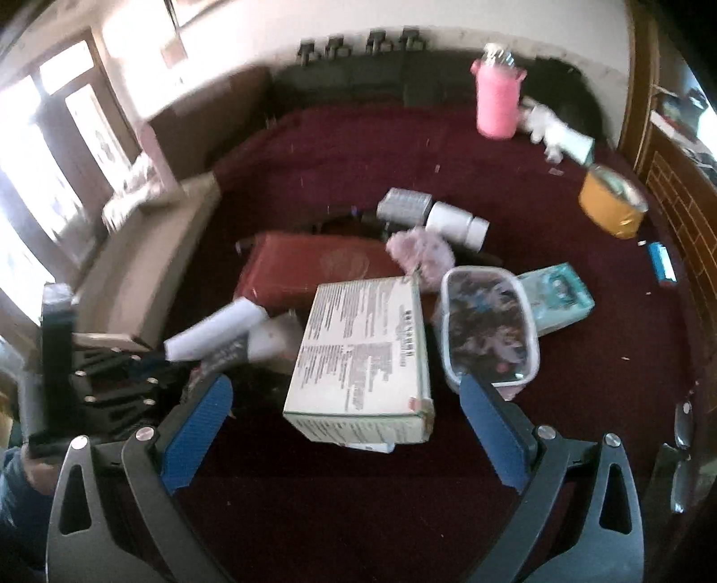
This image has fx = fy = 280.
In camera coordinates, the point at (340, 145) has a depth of 44.1 centimeters.
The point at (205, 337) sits 17.7 centimeters from the camera.
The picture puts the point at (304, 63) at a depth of 114.8 centimeters.
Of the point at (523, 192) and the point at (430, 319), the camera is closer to the point at (430, 319).
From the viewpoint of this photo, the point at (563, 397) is 14.8 centimeters away.
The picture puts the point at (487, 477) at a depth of 13.3 centimeters.
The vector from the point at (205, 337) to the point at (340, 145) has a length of 40.6 centimeters.
